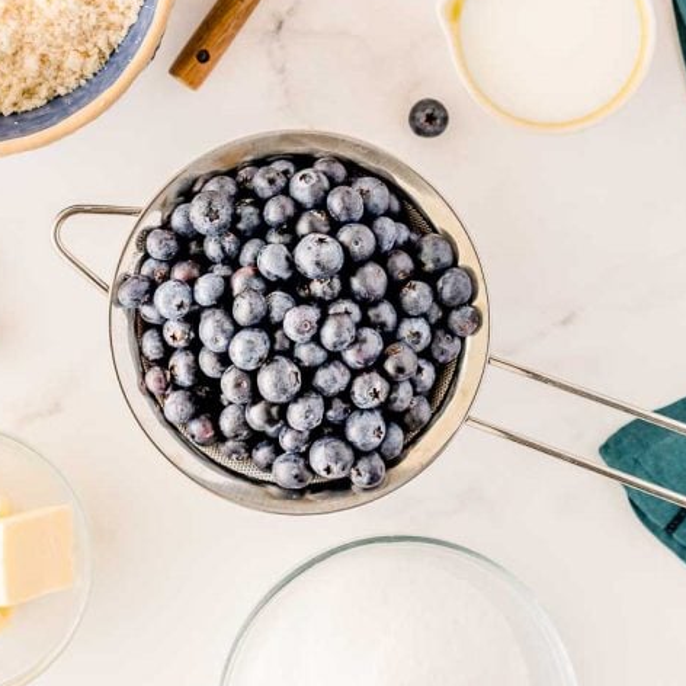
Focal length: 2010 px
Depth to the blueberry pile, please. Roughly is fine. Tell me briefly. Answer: 27 inches from the camera.
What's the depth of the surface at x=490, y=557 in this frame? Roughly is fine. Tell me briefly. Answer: Roughly 32 inches.
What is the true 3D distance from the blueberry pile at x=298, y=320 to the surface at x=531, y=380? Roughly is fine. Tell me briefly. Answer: roughly 7 inches
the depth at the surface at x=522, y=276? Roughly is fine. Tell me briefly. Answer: About 32 inches from the camera.
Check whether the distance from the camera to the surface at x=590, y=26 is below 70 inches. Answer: yes
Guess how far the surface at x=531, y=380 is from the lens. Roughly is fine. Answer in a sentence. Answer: The camera is 32 inches from the surface at x=531, y=380.
